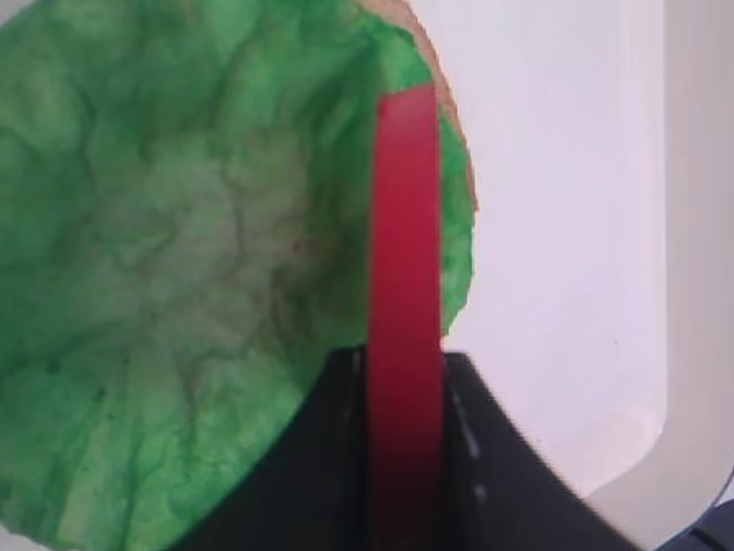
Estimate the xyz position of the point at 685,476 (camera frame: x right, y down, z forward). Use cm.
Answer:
(10.5, 6.6, 27.1)

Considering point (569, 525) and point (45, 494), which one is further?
point (45, 494)

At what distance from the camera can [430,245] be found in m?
0.095

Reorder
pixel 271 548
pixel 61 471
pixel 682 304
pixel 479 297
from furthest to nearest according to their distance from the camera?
pixel 682 304 > pixel 479 297 > pixel 61 471 > pixel 271 548

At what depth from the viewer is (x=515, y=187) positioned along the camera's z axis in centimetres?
20.8

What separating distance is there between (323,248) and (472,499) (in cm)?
9.5

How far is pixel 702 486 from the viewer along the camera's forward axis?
269mm

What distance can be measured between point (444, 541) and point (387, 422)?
0.015m

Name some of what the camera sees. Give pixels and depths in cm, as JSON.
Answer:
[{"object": "slice", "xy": [405, 251], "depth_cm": 9.4}, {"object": "lettuce", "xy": [130, 286], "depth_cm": 15.1}]

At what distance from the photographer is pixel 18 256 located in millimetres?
139

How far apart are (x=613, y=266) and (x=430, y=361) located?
6.27 inches

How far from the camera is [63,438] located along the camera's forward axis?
156mm

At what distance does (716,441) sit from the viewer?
0.267 meters

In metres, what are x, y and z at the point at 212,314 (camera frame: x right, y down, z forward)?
(-0.031, 0.007, 0.161)

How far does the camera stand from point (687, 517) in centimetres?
26.6

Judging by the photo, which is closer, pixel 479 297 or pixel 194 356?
pixel 194 356

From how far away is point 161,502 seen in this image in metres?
0.172
